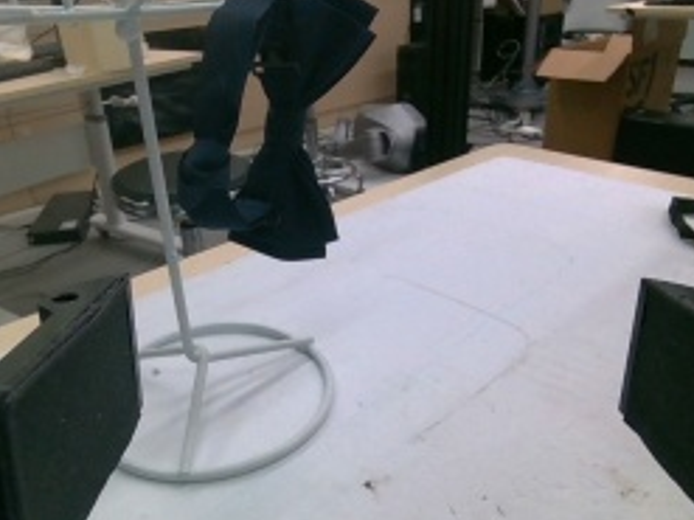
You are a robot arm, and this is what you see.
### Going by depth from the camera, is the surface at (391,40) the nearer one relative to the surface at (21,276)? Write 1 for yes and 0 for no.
0

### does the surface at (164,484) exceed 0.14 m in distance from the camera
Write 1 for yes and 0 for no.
1

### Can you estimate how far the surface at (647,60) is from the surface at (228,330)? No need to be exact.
2.4 m

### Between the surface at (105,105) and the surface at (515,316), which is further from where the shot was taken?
The surface at (105,105) lies farther out.

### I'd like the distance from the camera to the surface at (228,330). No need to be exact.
0.4 m.

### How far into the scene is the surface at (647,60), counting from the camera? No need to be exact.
Around 2.3 m.

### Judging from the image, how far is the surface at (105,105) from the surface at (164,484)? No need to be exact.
It's about 2.2 m.

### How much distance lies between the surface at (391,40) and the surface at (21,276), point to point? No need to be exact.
2.5 m or so.

